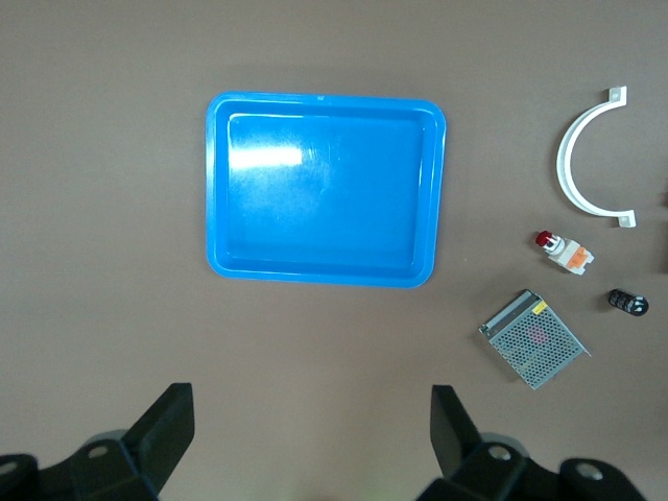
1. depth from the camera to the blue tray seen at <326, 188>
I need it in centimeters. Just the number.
60.3
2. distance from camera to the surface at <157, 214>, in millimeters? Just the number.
615
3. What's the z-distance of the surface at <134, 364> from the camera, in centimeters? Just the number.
66.0
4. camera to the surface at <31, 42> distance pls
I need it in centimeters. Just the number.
57.5
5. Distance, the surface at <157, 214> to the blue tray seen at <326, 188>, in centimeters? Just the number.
26.1
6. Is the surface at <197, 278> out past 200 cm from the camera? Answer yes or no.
No.
